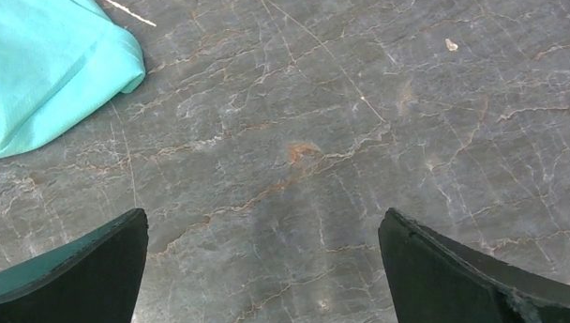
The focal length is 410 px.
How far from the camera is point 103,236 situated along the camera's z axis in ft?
0.361

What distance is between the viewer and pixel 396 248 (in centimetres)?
13.1

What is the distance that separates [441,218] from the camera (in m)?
0.243

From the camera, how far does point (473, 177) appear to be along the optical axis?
250mm

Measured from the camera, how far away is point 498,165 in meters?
0.252

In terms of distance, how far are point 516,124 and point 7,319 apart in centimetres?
27.7

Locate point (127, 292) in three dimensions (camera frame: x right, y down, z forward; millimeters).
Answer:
(-49, 41, 123)

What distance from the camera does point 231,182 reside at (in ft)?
0.813

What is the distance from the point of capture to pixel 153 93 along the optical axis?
0.263 m

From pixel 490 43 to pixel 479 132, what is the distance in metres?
0.064

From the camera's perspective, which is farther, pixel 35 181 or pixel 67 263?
pixel 35 181

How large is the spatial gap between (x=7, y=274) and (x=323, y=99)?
0.684ft

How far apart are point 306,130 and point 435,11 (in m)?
0.123

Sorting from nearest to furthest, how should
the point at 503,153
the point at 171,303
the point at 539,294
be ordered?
the point at 539,294 < the point at 171,303 < the point at 503,153

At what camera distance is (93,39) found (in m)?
0.257

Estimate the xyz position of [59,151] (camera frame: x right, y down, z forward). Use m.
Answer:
(-0.144, -0.006, 0.252)

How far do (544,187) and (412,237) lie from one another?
0.178 meters

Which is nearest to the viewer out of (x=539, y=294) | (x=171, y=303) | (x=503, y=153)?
(x=539, y=294)

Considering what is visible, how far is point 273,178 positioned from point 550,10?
22.0 cm

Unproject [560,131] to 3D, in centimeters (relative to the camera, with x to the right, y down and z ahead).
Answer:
(17.1, -1.8, 25.8)

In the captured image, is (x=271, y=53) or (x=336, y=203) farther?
(x=271, y=53)

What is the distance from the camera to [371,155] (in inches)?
9.97
